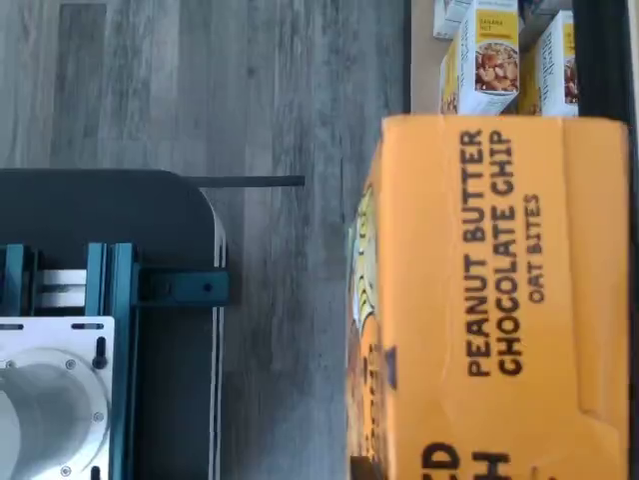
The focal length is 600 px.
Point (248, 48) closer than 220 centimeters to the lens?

yep

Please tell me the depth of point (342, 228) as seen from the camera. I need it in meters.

Looks like 1.017 meters.

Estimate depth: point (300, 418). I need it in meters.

Approximately 0.967 meters.

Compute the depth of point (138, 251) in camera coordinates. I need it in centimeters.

Close to 68.0 centimeters.

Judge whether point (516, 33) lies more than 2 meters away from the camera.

nope

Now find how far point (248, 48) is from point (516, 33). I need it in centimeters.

approx 48.7 centimeters

